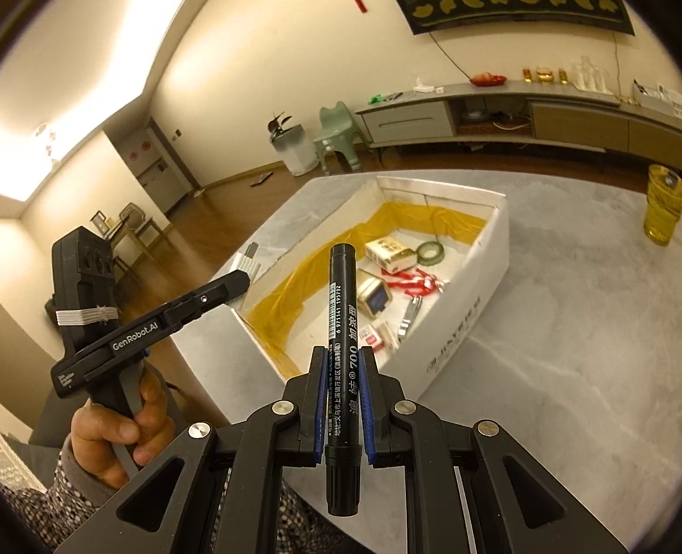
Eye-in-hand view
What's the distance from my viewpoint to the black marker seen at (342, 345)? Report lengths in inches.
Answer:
approx. 4.6 in
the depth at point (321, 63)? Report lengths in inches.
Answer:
approx. 67.9 in
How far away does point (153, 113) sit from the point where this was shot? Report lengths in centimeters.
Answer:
approx. 366.9 cm
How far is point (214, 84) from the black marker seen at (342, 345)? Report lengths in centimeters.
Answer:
approx. 369.6 cm
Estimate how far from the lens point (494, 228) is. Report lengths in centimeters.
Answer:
approx. 25.6 cm
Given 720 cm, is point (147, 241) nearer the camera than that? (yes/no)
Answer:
yes
